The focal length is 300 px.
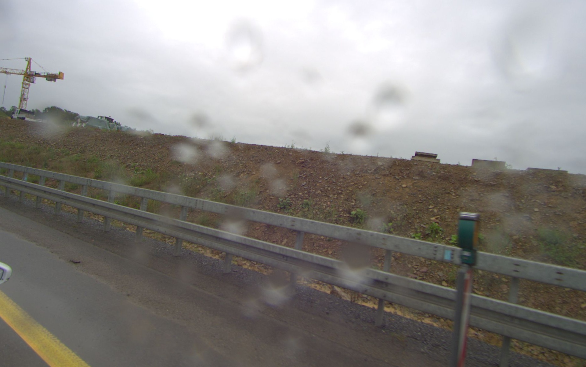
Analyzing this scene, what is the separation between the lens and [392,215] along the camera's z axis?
9951mm

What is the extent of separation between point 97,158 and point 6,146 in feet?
47.4

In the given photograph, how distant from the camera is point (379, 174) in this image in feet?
41.2

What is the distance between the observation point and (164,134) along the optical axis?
2349 cm

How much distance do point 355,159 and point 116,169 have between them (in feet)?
45.0

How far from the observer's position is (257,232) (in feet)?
35.3

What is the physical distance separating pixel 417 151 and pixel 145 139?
762 inches

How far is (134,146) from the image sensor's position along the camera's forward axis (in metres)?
21.9

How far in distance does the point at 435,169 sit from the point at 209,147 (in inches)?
517

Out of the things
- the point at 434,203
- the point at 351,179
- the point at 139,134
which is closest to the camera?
the point at 434,203

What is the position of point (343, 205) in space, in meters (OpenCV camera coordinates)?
(1.85, 0.48, 11.26)

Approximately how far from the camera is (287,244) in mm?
9831

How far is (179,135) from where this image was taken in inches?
883

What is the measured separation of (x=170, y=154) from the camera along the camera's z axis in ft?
62.3

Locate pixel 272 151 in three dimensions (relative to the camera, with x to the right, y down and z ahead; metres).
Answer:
(-1.22, -2.16, 16.79)

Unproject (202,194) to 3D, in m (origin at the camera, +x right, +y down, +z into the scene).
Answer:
(-4.25, 0.13, 13.97)

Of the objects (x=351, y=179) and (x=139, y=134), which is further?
(x=139, y=134)

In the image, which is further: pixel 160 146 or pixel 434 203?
pixel 160 146

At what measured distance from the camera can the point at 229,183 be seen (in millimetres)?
13984

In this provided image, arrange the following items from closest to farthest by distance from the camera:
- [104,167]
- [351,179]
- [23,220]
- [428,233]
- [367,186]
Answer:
[23,220], [428,233], [367,186], [351,179], [104,167]

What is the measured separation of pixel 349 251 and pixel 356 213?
1.81 meters

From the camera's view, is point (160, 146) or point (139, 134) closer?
point (160, 146)

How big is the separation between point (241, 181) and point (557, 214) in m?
11.6
